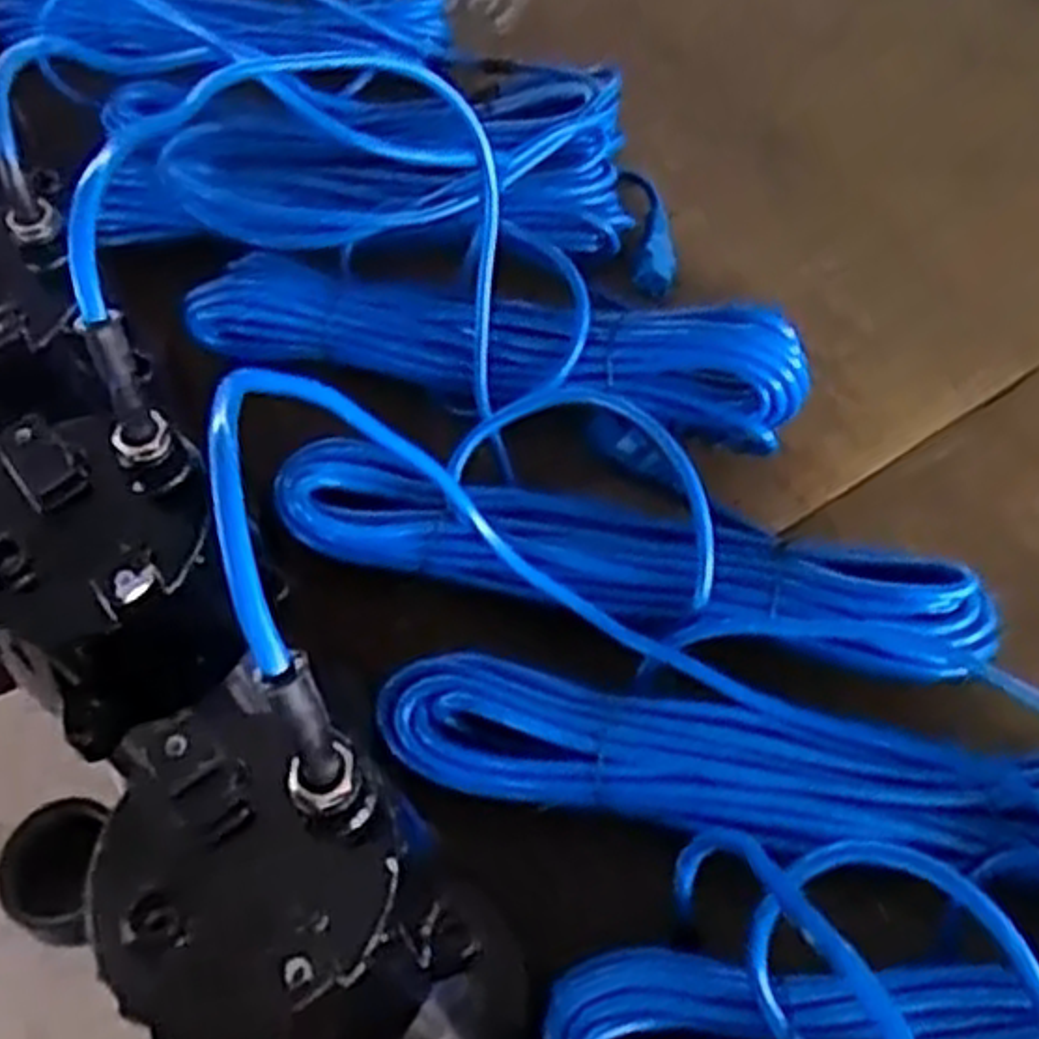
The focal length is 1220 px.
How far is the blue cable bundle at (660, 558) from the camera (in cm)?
59.4
